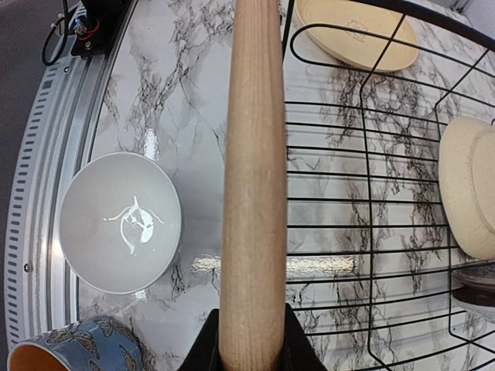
As the wrist camera sees it, which direction, left or right, takes the gripper away from contact with the patterned mug?

right

To push the patterned mug off the farther of the photo's left and right edges, which side of it do I poke, right or left?

left

Which side edge of the image is the cream plate at [466, 164] close to, right or left?

right

Suppose I mirror this picture across its vertical axis. Would the cream plate at [466, 164] then appear on the left or right?

left

If I flick the white bowl at [121, 224] sideways toward whichever left-or-right border of the image is closest, does it go left or right?

left

